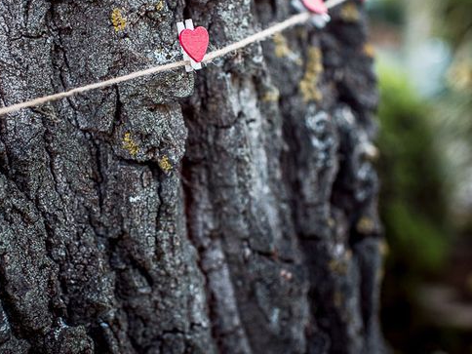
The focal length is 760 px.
What's the depth to the clothespin clipped to string at x=192, y=43, in centimetres?
Answer: About 51.9 cm
Distance between the clothespin clipped to string at x=192, y=43 and point x=231, y=249 please
Answer in centimetres.
Answer: About 17.3 cm
What distance is point x=323, y=269 from the camera at, in centimetres?
Answer: About 65.5 cm
distance camera point x=180, y=257
Answer in centimetres.
Answer: About 55.0 cm
What's the range from the camera to point x=170, y=89, in centimetres?
Answer: About 52.4 cm
From the camera, how far is point x=231, y=249, in centimetres?
Answer: About 59.2 cm
